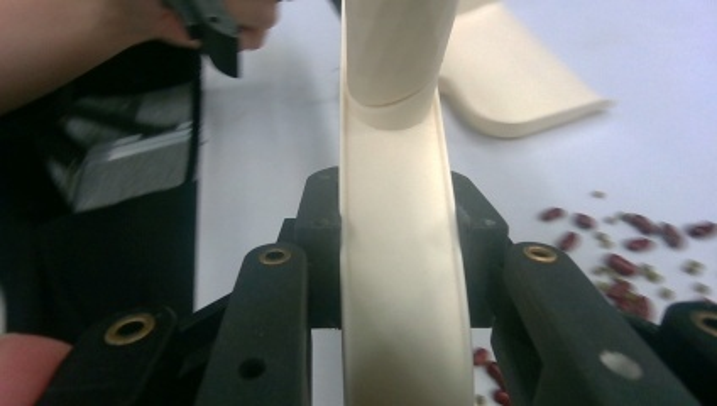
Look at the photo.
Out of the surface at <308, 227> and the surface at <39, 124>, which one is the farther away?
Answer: the surface at <39, 124>
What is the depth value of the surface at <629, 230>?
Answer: 0.223 meters
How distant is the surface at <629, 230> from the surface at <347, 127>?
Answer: 0.214 meters
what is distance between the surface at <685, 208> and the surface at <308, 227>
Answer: 0.260 meters
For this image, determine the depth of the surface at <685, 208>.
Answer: 0.227 meters
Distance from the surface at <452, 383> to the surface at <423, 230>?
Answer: 0.031 meters
